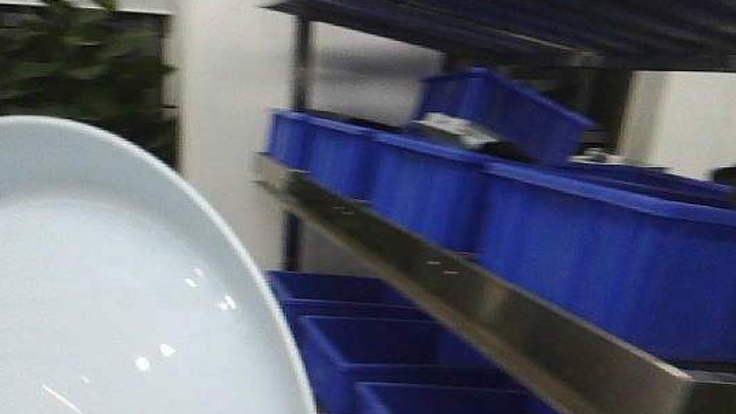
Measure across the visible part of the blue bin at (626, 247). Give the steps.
Real size ≈ 15.2 cm
Edge pixels: (609, 331), (637, 195)
Size in pixels = sqrt((637 - 609)^2 + (331 - 195)^2) = 139 px
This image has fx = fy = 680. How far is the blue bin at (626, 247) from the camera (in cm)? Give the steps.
Depth = focal length * real size / size in pixels = 680 * 15.2 / 139 = 74.4 cm
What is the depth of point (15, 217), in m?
0.18
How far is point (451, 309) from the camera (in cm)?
104.5
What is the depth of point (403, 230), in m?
1.20
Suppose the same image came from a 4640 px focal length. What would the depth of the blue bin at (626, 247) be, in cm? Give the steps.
Depth = focal length * real size / size in pixels = 4640 * 15.2 / 139 = 507.4 cm
